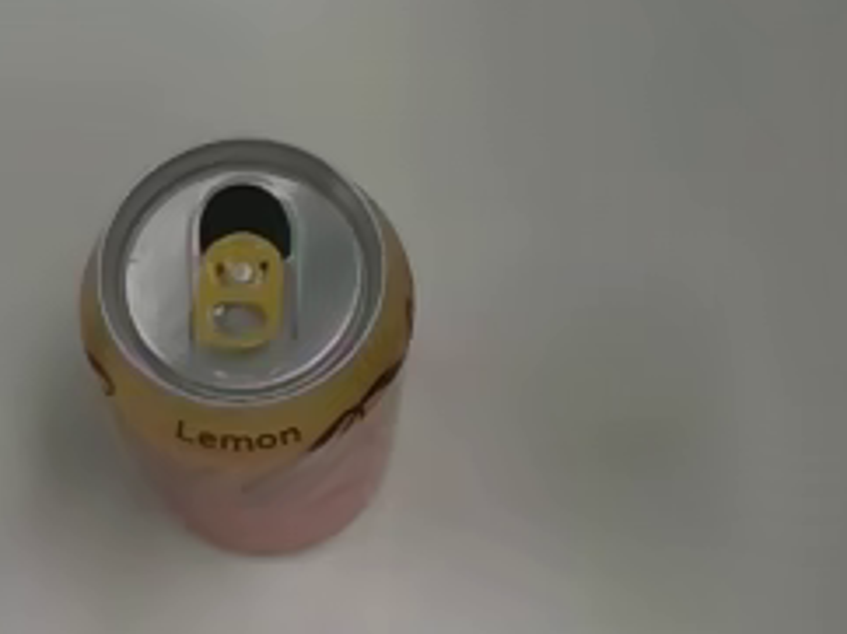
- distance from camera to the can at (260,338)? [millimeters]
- 254 millimeters
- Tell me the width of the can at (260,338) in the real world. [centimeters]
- 6.3 centimeters
